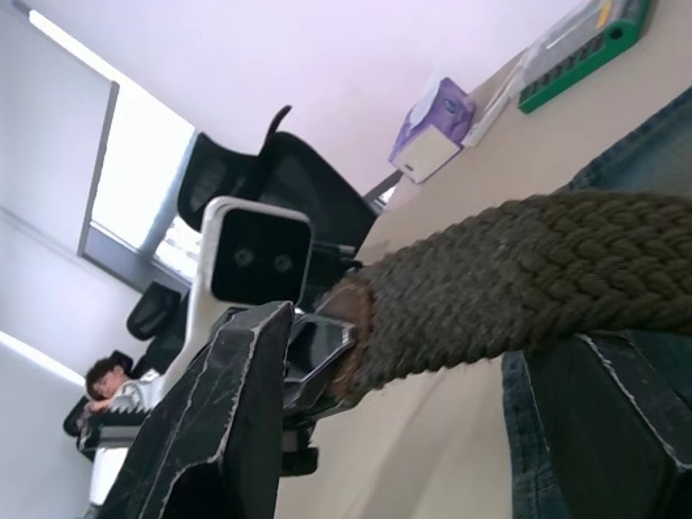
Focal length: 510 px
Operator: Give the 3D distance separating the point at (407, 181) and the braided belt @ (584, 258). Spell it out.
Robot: seven hundred twenty-three millimetres
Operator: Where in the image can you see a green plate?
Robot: not in the image
